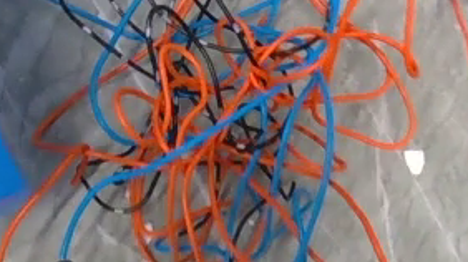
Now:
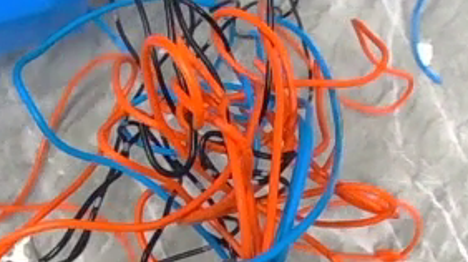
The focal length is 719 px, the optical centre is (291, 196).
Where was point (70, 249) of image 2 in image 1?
out of view
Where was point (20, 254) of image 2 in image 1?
out of view
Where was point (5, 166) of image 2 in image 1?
out of view
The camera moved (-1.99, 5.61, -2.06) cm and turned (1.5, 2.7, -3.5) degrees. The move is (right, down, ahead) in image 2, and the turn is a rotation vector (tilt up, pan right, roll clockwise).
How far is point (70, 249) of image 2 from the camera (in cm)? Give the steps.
Match in image 1: out of view, so can't triangulate
Estimated depth ≈ 24.8 cm
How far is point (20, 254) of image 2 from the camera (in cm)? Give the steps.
Match in image 1: out of view, so can't triangulate
Estimated depth ≈ 24.3 cm
